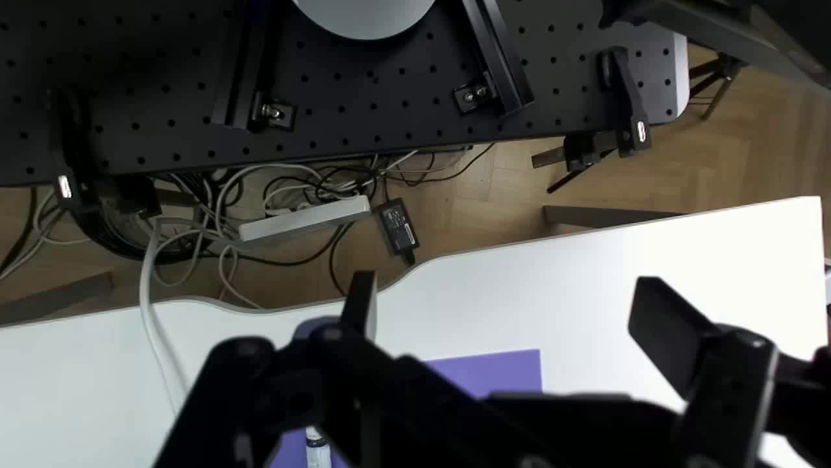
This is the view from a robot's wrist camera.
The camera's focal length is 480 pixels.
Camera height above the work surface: 49.9 centimetres.
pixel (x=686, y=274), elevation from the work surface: 0.0 centimetres.
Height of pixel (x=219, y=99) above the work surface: 2.3 centimetres.
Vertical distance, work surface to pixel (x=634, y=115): 3.0 centimetres.
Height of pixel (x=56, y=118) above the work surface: 2.0 centimetres.
